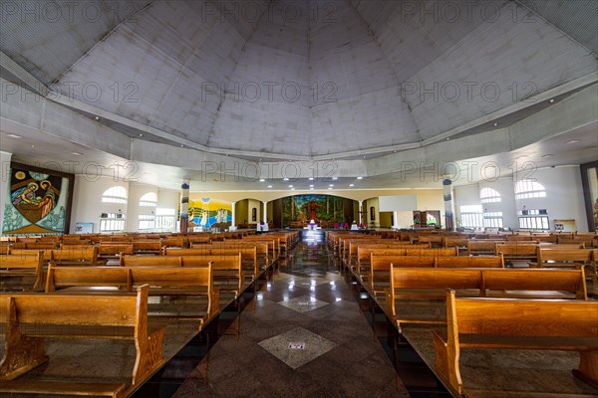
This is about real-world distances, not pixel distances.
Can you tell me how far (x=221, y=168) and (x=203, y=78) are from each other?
4.65m

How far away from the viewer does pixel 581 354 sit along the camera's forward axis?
5.17 feet

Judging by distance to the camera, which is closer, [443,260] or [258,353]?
[258,353]

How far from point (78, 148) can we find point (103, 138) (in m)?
0.85

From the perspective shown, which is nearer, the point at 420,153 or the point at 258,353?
the point at 258,353

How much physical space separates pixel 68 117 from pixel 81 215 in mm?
8491

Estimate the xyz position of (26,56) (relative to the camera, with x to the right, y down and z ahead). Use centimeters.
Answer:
(-701, -368, 664)

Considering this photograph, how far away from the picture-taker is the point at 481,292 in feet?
7.85

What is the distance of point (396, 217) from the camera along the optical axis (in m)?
21.1

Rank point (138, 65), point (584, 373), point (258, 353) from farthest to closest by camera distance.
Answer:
point (138, 65)
point (258, 353)
point (584, 373)

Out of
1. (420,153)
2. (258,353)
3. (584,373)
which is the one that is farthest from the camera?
(420,153)

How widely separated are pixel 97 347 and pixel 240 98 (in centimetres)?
1162

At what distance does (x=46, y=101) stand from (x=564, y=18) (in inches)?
570

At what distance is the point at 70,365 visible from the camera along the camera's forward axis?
183cm

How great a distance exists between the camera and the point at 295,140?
546 inches

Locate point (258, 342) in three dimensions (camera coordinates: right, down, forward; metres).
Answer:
(-0.38, 1.37, 2.46)

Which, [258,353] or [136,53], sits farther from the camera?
[136,53]

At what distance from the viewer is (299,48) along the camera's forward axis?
10.9 metres

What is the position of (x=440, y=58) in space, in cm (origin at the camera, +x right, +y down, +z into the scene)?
(507, -507, 927)

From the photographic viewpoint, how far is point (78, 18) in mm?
6820

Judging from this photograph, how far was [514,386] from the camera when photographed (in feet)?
5.23

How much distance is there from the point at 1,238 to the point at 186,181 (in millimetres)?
8810

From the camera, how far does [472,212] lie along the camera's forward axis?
18984 mm
